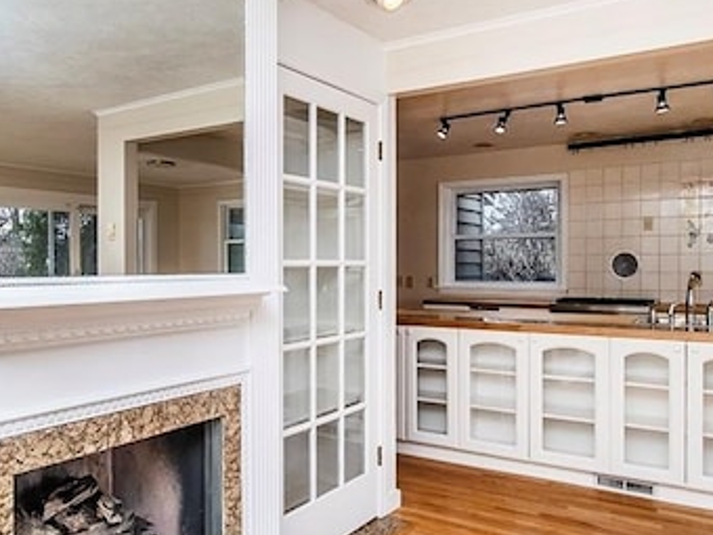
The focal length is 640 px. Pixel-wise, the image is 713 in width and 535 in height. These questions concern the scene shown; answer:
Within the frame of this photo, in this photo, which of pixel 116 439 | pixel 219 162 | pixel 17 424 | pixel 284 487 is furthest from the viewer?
pixel 284 487

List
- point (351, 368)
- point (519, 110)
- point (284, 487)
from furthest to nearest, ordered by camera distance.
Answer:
point (519, 110) > point (351, 368) > point (284, 487)

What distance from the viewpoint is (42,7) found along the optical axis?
61.4 inches

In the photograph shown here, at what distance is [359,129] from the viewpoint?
10.3ft

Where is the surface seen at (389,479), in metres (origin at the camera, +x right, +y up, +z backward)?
(0.16, -1.11, -3.31)

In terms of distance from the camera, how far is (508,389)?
3980mm

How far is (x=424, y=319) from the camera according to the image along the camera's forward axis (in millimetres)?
4206

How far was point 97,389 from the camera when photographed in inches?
67.5

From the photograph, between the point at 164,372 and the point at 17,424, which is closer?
the point at 17,424

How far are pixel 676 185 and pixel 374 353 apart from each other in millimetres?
3540

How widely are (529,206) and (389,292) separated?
3.26 meters

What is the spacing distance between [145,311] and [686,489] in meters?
3.08

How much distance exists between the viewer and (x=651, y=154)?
217 inches

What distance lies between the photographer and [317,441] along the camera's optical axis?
277cm

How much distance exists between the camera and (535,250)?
240 inches

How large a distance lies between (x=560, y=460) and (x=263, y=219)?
2.48m

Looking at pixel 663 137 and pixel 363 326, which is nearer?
pixel 363 326

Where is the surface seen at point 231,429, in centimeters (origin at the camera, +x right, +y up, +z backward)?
(-44, -57, -218)

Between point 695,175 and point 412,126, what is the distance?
7.69ft

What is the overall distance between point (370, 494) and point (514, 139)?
11.7 feet

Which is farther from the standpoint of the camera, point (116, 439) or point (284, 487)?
point (284, 487)

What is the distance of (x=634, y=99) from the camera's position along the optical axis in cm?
434

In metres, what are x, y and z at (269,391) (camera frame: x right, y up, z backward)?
(-0.33, -0.47, -2.35)
